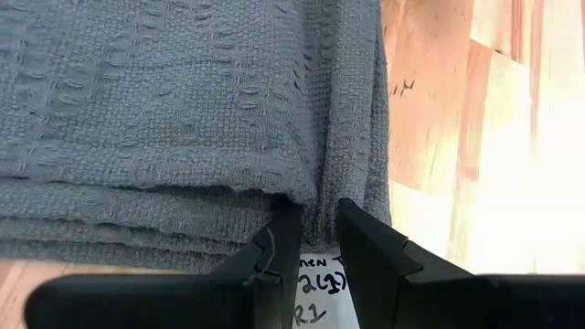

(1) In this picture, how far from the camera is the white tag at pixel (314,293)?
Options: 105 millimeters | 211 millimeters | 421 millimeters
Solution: 105 millimeters
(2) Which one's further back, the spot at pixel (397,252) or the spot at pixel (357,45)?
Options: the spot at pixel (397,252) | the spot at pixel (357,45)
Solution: the spot at pixel (357,45)
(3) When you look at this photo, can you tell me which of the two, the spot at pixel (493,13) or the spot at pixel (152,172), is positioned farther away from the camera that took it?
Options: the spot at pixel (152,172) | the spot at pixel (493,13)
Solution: the spot at pixel (493,13)
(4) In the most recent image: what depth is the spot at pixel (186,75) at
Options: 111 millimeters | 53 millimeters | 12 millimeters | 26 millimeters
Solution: 111 millimeters
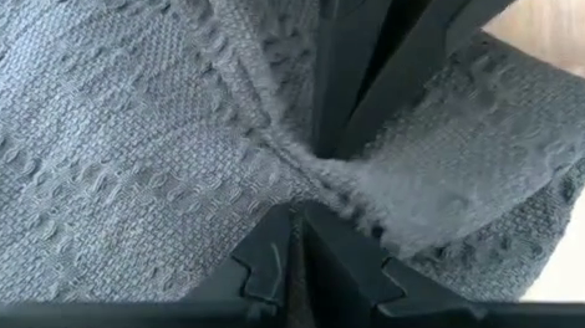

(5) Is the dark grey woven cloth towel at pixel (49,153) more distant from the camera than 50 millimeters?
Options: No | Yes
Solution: Yes
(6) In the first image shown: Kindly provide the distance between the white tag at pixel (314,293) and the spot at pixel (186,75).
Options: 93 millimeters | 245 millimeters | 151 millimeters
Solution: 93 millimeters
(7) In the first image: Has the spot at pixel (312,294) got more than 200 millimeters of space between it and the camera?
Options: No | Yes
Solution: No
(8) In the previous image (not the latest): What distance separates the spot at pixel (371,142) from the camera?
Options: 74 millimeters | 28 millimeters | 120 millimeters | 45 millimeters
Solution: 120 millimeters
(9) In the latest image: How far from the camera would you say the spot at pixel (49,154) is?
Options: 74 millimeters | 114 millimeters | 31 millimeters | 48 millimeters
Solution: 114 millimeters
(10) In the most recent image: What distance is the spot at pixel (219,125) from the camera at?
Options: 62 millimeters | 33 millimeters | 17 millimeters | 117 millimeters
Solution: 117 millimeters
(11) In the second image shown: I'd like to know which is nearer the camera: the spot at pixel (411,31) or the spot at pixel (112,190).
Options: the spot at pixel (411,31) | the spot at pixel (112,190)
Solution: the spot at pixel (411,31)
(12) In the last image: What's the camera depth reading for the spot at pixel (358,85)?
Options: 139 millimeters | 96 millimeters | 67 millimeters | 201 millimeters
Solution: 96 millimeters
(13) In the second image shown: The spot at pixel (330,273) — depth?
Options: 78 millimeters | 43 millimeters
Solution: 78 millimeters
